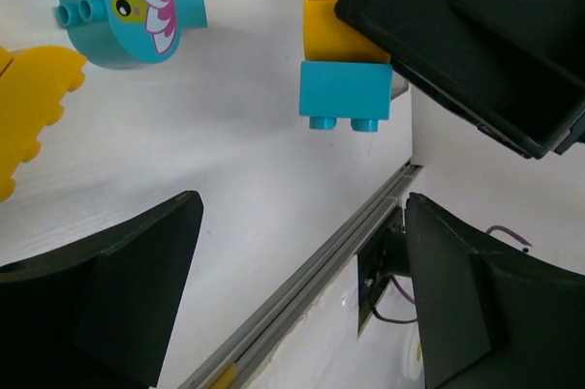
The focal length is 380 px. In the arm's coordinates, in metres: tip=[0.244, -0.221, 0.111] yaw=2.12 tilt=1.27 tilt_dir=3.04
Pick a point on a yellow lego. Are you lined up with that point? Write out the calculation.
Yellow lego: pixel (37, 74)
Where the gripper would land if lowered straight down: (123, 189)
Error right in the picture: about -0.057 m
Error up in the picture: about 0.047 m
Picture right, in the arm's axes = (cos(yaw), sin(yaw)) = (cos(2.12), sin(2.12)) = (-0.522, 0.853)
Picture up, in the arm's axes = (-sin(yaw), cos(yaw)) = (-0.853, -0.522)
Move = error right * picture right + error up * picture up = -0.057 * (-0.522, 0.853) + 0.047 * (-0.853, -0.522) = (-0.010, -0.073) m
Target = tip + move = (0.244, -0.221) + (-0.010, -0.073) = (0.234, -0.294) m
Length of the move = sqrt((-0.010)^2 + (-0.073)^2) = 0.074 m
Lined up (within 0.02 m)? 0.074 >= 0.02, so no
